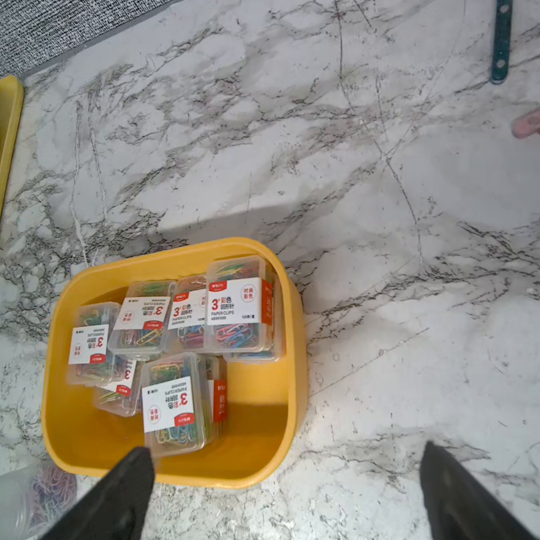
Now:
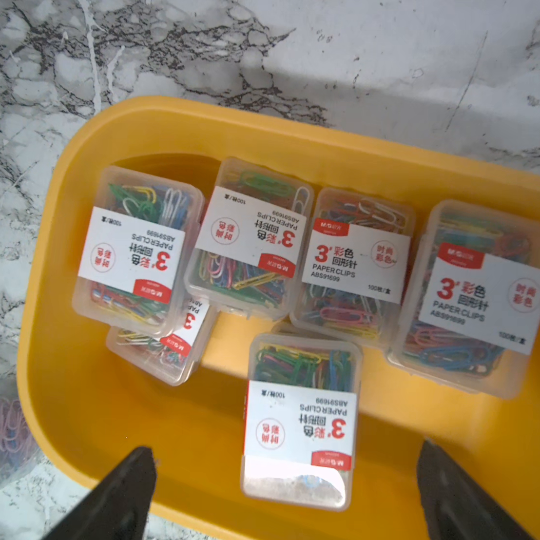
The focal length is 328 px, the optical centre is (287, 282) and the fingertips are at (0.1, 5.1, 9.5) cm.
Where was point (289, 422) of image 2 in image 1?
[161, 404]
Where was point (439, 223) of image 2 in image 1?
[214, 275]
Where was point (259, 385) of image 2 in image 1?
[146, 389]
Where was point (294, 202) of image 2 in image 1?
[168, 292]
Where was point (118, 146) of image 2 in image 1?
[81, 296]
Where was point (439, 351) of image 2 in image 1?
[230, 339]
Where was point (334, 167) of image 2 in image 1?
[181, 266]
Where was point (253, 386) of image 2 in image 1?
[144, 390]
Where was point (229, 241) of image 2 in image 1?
[129, 321]
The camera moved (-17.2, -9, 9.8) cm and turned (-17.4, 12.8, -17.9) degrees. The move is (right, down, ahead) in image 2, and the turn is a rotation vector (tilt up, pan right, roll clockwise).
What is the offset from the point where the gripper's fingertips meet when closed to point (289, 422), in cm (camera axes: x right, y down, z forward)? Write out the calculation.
In image 1: (161, 404)
Lens distortion: small
Without the rotation = (161, 404) rotated by (17.4, -12.8, 17.9) degrees = (57, 250)
Disparity in x = 57 - 289 = -232 px
Pixels from centre = 57 - 287 = -230 px
Depth = (focal length · move right - pixels from centre · move ahead) / disparity = (328 · (-17.2) - (-230) · 9.8) / (-232) = (-5641.6 - (-2254)) / (-232) = -3387.6 / (-232) = 14.6 cm
Right of the camera ≈ 0.1 cm
Down from the camera ≈ 5.8 cm
From the fingertips = (right, down, depth) - fingertips = (0.1, 5.8, 14.6) - (0.1, 5.1, 9.5) = (0.0, 0.7, 5.1) cm
Between the fingers? no
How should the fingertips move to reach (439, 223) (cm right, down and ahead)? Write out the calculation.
In image 1: (214, 275)
Lens distortion: small
Without the rotation = (214, 275) rotated by (17.4, -12.8, 17.9) degrees = (148, 129)
Disparity in x = 148 - 439 = -291 px
Pixels from centre = 148 - 287 = -139 px
Depth = (focal length · move right - pixels from centre · move ahead) / disparity = (328 · (-17.2) - (-139) · 9.8) / (-291) = (-5641.6 - (-1362.2)) / (-291) = -4279.4 / (-291) = 14.7 cm
Right of the camera ≈ 6.9 cm
Down from the camera ≈ -2.5 cm
From the fingertips = (right, down, depth) - fingertips = (6.9, -2.5, 14.7) - (0.1, 5.1, 9.5) = (6.8, -7.6, 5.2) cm
Between the fingers? no
